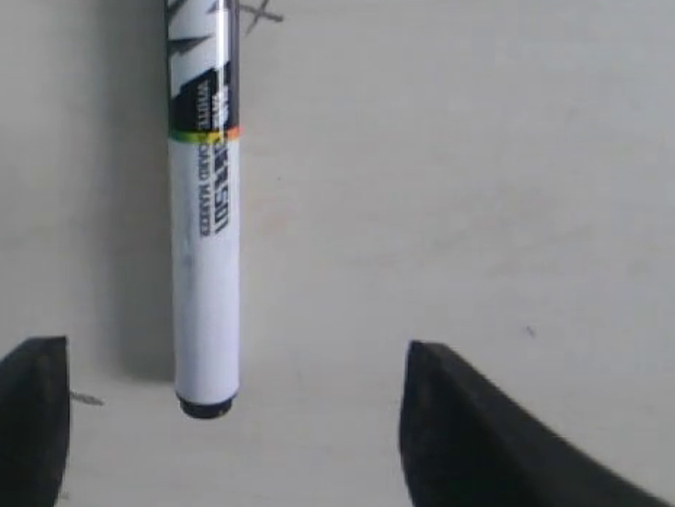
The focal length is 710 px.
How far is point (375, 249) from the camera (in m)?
0.170
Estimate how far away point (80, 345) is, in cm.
17.6
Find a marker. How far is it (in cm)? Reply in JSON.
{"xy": [206, 177], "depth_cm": 14.6}
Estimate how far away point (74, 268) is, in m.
0.169
